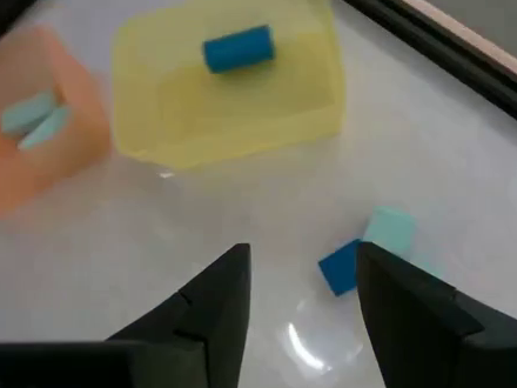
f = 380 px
Suppose a gust pushed the light teal block near <389, 232> leftward in the camera's view. Would that bring it nearer to the dark blue block near <243, 48> side to side? Answer: yes
If the image were flipped only top to bottom, which side of the light teal block near <389, 232> would the dark blue block near <243, 48> be on, left or right? Answer: left
